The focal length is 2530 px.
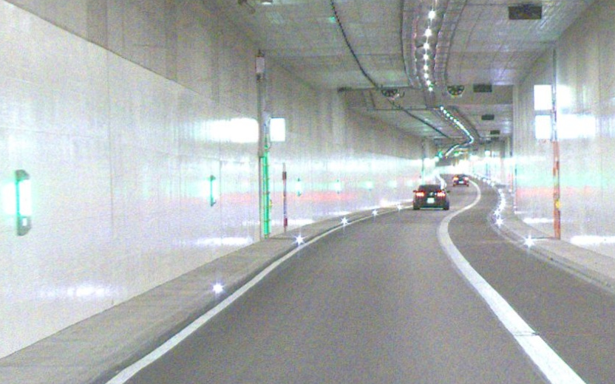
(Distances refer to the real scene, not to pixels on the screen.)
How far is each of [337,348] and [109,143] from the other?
6.41 metres

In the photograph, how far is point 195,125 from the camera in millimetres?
39206

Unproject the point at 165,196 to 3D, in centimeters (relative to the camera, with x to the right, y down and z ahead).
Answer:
(-189, 5, 3373)

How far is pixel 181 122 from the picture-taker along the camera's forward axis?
119ft

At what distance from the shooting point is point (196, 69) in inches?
1552

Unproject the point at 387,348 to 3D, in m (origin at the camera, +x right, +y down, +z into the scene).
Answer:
(0.70, 1.37, 22.27)

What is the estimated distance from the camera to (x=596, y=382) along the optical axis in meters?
18.7

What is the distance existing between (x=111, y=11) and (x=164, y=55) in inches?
222

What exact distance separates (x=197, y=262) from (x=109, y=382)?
20.5 m

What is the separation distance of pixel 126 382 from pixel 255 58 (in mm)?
37258

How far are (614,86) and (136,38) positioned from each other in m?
22.4

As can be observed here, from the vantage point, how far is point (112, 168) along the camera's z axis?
91.8ft

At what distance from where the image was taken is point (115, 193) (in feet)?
92.2

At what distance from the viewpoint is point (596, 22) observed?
184 feet

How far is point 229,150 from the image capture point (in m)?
45.9

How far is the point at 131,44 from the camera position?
98.6ft

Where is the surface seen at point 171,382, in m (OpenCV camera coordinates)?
(-1.00, 1.39, 18.56)
